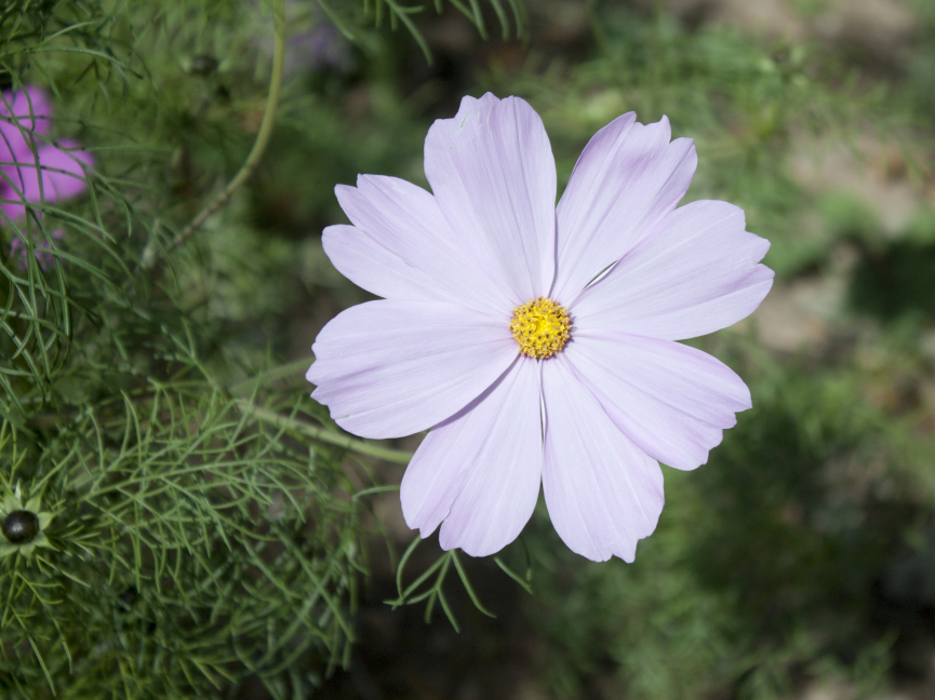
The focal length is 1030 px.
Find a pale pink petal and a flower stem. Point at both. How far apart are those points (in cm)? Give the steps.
Pale pink petal: at (406, 364), depth ≈ 16.4 cm
Flower stem: at (323, 434), depth ≈ 18.0 cm
Difference in the image plane ≈ 2.1 cm
Depth difference = 18.0 - 16.4 = 1.6 cm
Distance = √(difference in the image plane² + depth difference²) = √(2.1² + 1.6²) = 2.6 cm
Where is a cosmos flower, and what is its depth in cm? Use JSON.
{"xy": [537, 326], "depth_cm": 17.3}
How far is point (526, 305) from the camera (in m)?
0.175
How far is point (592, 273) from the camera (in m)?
0.172
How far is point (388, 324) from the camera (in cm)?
16.2
